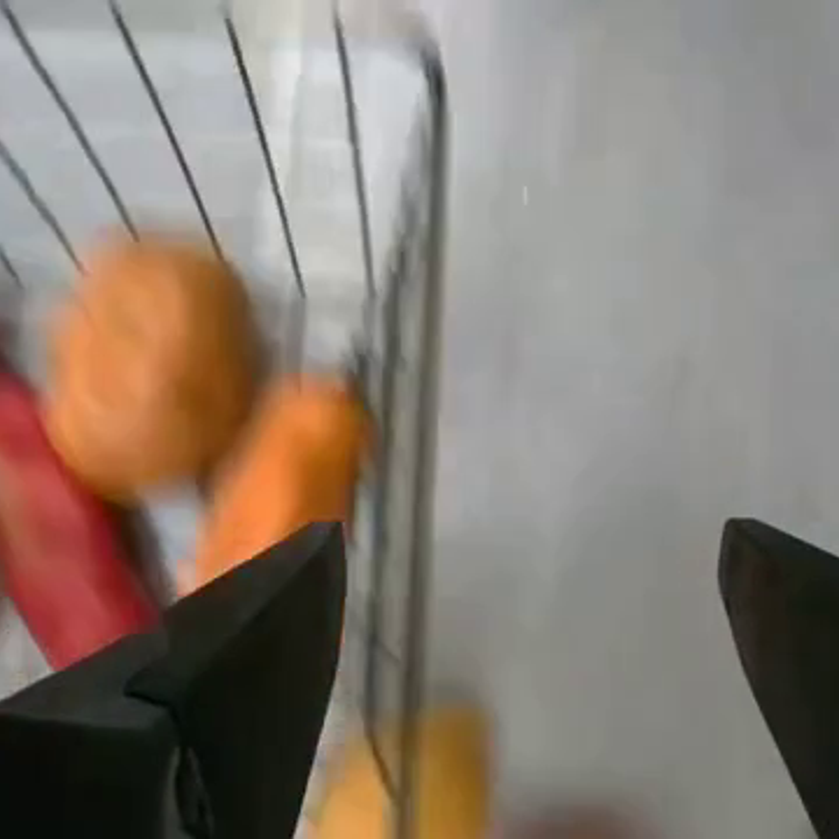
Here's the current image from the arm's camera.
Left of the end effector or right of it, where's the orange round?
Left, I think.

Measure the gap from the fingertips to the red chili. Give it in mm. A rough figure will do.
That's about 208 mm.

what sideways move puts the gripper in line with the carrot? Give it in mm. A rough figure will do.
Roughly 71 mm to the left for the carrot.

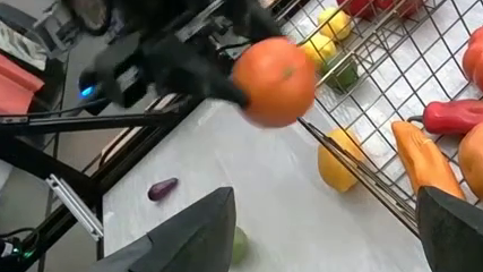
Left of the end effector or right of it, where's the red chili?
Right, I think.

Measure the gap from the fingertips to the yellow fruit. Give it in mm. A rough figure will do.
That's about 185 mm.

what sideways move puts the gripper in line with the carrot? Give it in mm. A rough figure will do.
Roughly 115 mm to the right for the carrot.

